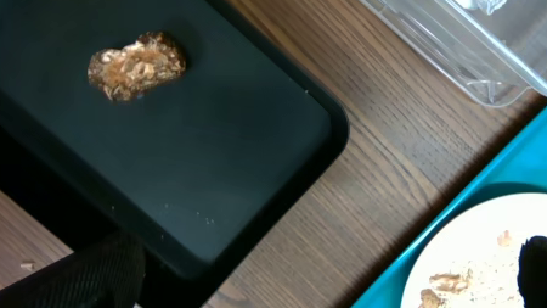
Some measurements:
If you measured the small brown food scrap at 130,70 with a tape, what would you get along its longest side? Tell me briefly.
around 66 mm
At what distance from the camera does the plate at 473,250 appear? Tell me briefly.
296 mm from the camera.
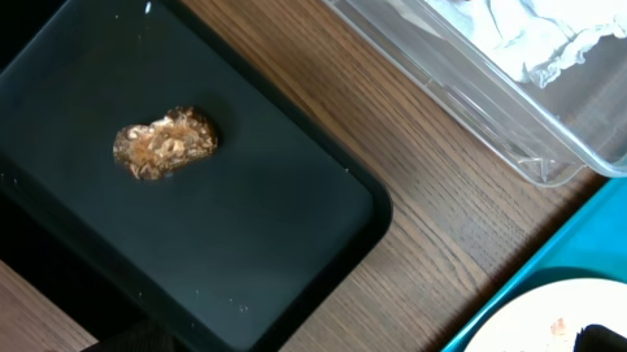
At what distance from the camera does the plate at 522,342 appear? Tell me briefly.
296 mm from the camera.
